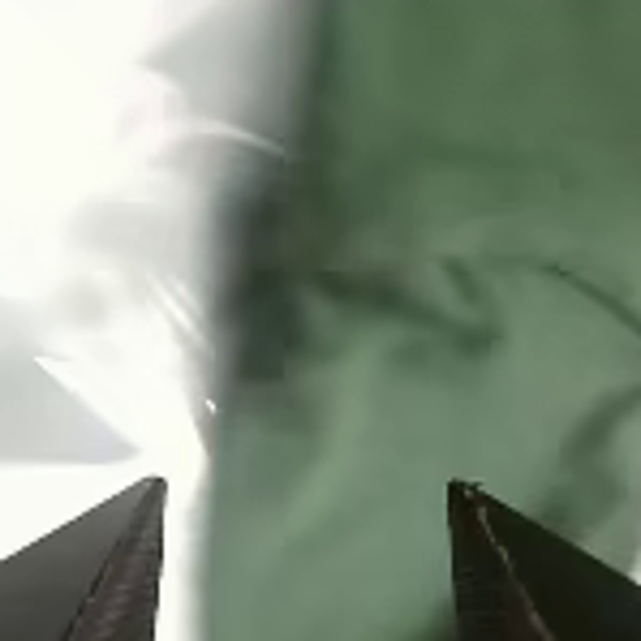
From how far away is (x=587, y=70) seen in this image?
0.641ft

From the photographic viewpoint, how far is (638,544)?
1.180ft

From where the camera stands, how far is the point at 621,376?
27.6cm

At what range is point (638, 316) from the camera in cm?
26.1

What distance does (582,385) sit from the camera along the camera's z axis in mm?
268
